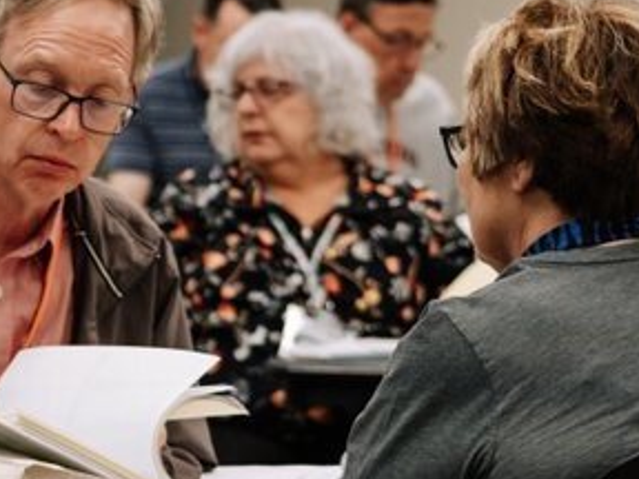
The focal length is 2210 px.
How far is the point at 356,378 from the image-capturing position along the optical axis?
13.0ft

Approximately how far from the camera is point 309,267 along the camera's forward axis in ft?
14.6

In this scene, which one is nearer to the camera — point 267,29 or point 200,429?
point 200,429

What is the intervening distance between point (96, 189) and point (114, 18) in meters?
0.23

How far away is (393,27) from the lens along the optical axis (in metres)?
6.36

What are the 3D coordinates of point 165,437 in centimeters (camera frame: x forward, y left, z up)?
(269, 19, -24)

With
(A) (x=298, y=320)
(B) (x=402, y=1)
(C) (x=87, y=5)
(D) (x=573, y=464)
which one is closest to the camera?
(D) (x=573, y=464)

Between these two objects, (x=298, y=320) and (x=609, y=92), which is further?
(x=298, y=320)

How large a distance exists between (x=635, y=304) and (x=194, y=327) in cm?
235

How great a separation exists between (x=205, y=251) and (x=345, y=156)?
14.8 inches

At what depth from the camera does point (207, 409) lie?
242cm

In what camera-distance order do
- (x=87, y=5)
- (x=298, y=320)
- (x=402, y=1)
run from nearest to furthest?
(x=87, y=5)
(x=298, y=320)
(x=402, y=1)

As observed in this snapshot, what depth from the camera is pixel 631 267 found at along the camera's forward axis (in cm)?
218

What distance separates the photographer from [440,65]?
28.9 feet

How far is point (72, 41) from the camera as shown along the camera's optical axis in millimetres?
2617

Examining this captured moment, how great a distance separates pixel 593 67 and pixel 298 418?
7.03 ft

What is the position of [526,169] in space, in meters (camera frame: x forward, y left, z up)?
(2.23, -0.21, 0.07)

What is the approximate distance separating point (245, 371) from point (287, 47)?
792mm

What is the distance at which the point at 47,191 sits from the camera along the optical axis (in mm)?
2614

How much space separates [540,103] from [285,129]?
240 centimetres

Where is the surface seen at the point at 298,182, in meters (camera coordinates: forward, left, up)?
(4.60, 0.04, 0.12)

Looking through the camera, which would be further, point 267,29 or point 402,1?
point 402,1

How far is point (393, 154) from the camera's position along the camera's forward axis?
250 inches
